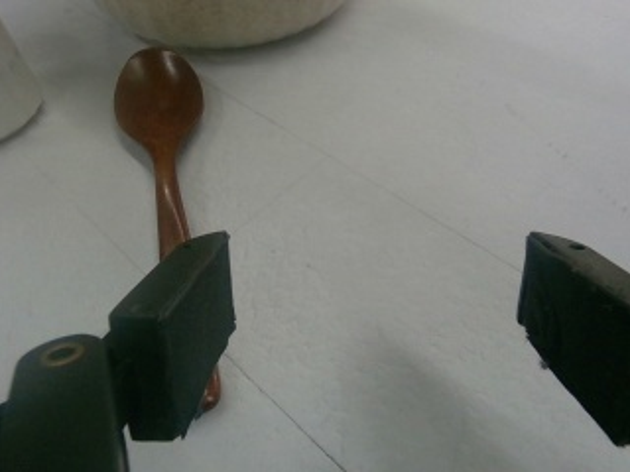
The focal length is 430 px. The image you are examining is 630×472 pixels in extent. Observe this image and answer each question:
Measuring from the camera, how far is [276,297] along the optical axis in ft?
0.511

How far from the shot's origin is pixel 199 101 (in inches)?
8.27

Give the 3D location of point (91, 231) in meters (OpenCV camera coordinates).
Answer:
(-0.090, -0.002, 0.178)

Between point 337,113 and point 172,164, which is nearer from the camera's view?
point 172,164

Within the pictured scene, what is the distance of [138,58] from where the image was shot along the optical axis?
0.205 metres

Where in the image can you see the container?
[217, 18]

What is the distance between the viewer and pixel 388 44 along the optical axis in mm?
252

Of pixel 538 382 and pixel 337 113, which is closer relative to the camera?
pixel 538 382

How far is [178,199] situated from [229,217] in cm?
2.2

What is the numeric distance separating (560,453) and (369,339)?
0.214 feet

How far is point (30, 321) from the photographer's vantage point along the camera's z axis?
0.155 meters

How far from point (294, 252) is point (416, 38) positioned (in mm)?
168

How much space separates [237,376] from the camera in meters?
0.140

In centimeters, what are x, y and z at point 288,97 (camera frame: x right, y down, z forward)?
(-1.4, -7.3, 22.5)

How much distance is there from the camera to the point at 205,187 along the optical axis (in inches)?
7.44

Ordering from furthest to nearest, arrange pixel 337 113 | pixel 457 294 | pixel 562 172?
pixel 337 113
pixel 562 172
pixel 457 294

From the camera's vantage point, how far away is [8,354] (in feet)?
0.488

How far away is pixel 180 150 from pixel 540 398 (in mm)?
178

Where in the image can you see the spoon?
[160,109]
